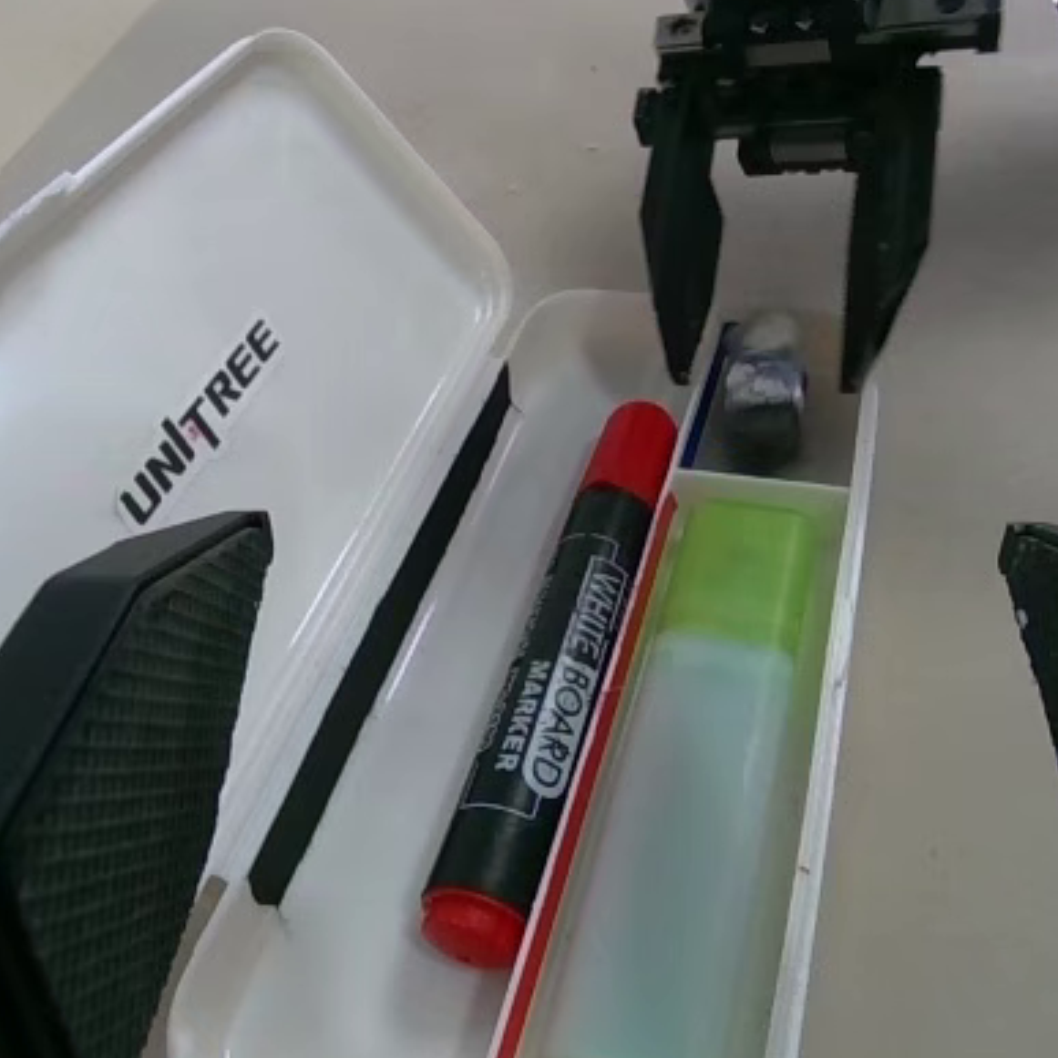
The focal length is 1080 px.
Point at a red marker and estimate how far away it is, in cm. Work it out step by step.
Pixel: (548, 649)
Endpoints: (508, 668), (594, 696)
Size in pixels = √((594 − 508)² + (696 − 668)²) = 90 px
True size ≈ 1.7 cm
Depth = focal length × true size ÷ size in pixels = 1080 × 1.7 ÷ 90 = 20.4 cm
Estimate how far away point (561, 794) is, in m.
0.18
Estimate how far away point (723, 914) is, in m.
0.16
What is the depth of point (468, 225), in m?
0.25
